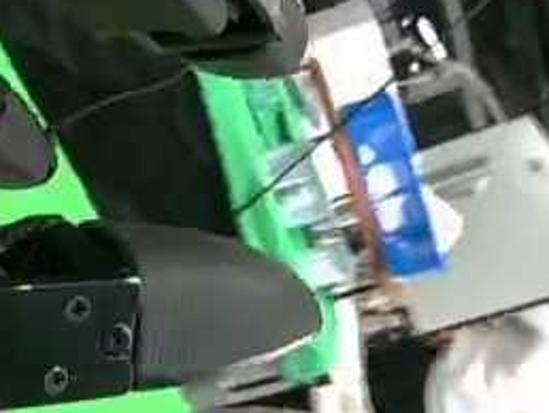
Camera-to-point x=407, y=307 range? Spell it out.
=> One hundred forty-four centimetres
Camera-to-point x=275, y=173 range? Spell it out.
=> Ninety-eight centimetres
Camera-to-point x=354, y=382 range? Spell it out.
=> One hundred thirty-three centimetres
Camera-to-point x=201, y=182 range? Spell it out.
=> Ninety-four centimetres
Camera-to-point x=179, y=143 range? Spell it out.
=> Ninety-two centimetres
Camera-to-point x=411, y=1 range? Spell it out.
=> Six hundred six centimetres
